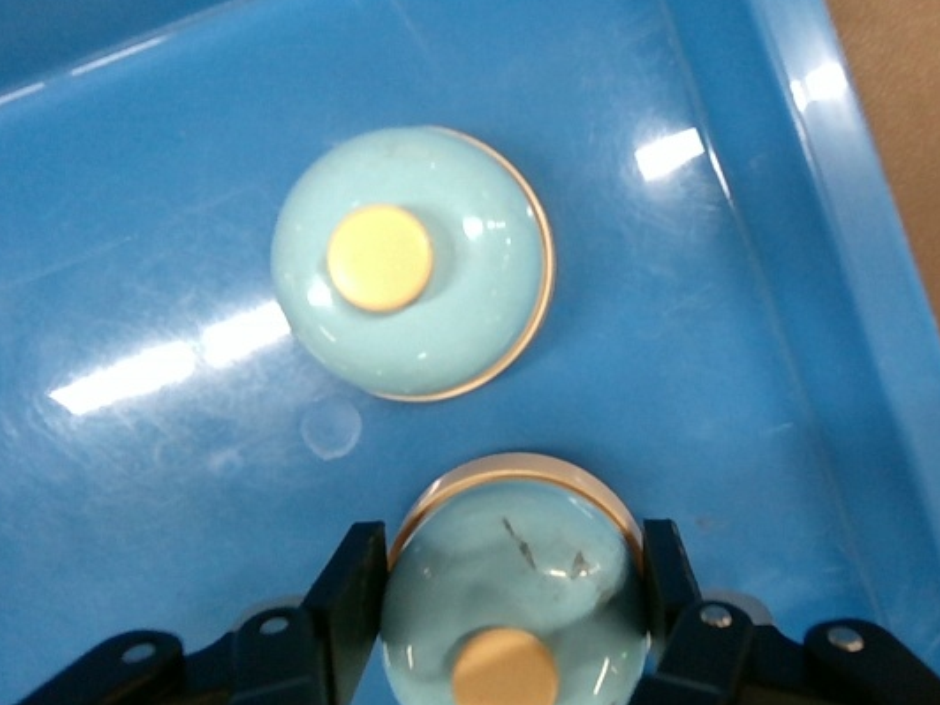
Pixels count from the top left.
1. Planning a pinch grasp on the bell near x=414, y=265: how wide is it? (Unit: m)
0.060 meters.
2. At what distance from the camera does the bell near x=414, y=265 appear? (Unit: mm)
129 millimeters.
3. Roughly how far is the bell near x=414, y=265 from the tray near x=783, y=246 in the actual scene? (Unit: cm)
8.4 centimeters.
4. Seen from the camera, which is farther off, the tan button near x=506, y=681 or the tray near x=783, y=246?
The tray.
